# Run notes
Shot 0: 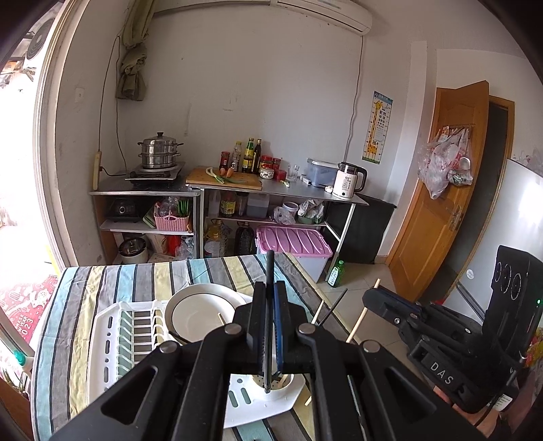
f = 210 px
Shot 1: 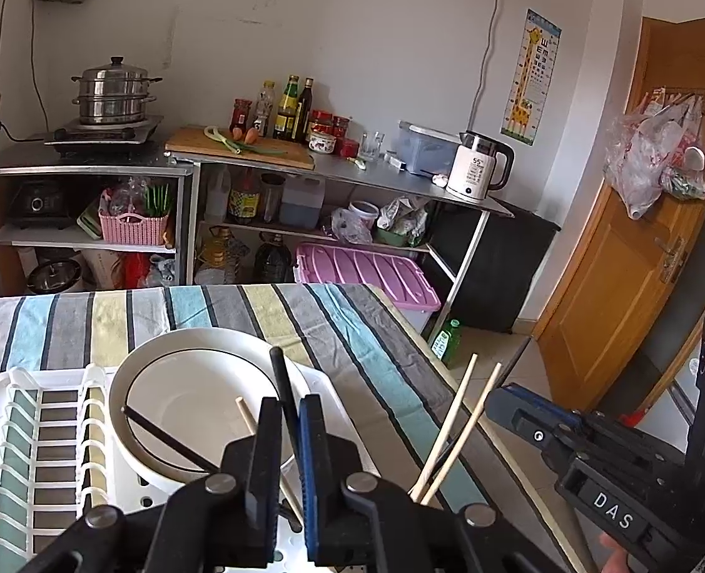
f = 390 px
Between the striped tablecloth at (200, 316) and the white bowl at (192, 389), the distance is 0.18 m.
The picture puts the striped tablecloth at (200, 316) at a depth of 0.44 m.
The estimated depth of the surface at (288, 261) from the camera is 1.56 m.
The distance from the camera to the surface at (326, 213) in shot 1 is 1.57 m.
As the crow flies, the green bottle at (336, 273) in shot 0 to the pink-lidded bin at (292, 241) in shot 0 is 0.44 m.
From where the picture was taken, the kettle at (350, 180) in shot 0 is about 1.24 m away.
